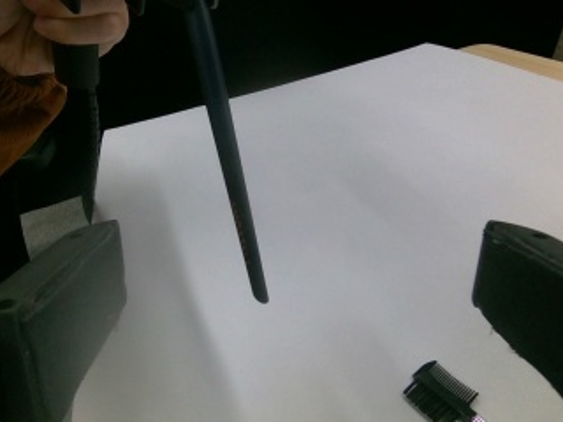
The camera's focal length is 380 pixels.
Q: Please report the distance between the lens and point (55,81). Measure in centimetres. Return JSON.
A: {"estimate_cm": 23.7}
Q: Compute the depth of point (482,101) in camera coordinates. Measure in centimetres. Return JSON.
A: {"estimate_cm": 41.0}
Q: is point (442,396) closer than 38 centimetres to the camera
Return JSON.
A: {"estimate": true}
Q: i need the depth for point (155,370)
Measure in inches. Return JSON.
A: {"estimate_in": 8.4}
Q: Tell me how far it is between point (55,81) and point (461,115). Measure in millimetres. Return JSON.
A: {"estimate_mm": 362}
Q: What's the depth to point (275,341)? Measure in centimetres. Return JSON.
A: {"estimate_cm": 21.8}
